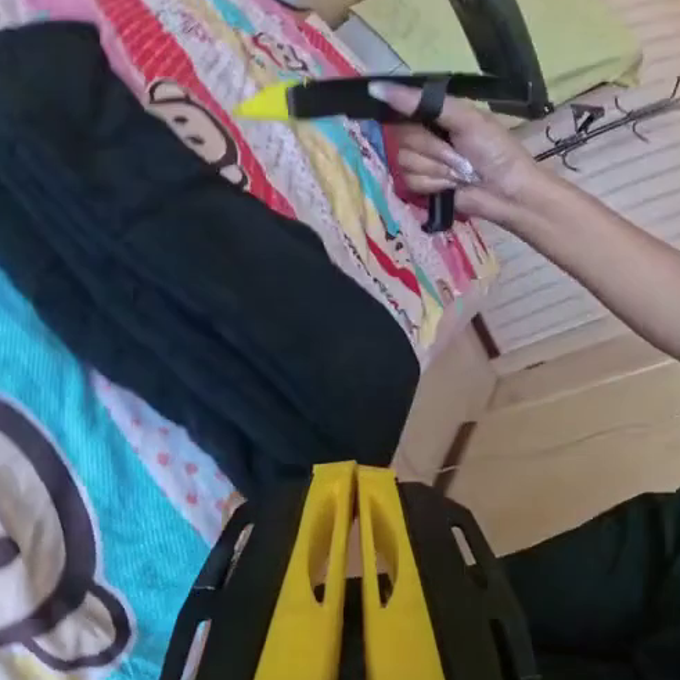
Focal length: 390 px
Which of the two, the spot at (529, 472) or the spot at (10, 510), is further from the camera? Reply in plain English.
Answer:
Of the spot at (529, 472) and the spot at (10, 510), the one with the larger depth is the spot at (529, 472).
Please give distance of the spot at (612, 452) from the spot at (117, 630). Use m. Reply in plain English.
Answer:
Between the spot at (612, 452) and the spot at (117, 630), the distance is 1.462m.
Depth-wise, the spot at (612, 452) or the spot at (252, 650): which comes first? Reply in plain English.
Answer:
Of the spot at (612, 452) and the spot at (252, 650), the shallower in depth is the spot at (252, 650).
What distance is there between the spot at (252, 650) and the spot at (10, 510) in m? Reply in plain English.
Answer:
The spot at (10, 510) lies at a distance from the spot at (252, 650) of about 0.200m.
Judging by depth only, is the spot at (382, 244) nearer to the viewer than the spot at (126, 658)?
Answer:
nope
What distance separates the spot at (117, 630) from the camera in m? Reply in plain English.
Answer:
From where the picture was taken, the spot at (117, 630) is about 0.161m away.
Distance from the spot at (126, 658) to the spot at (529, 472) in m? Reply in plain English.
Answer:
The Euclidean distance from the spot at (529, 472) to the spot at (126, 658) measures 1.487m.
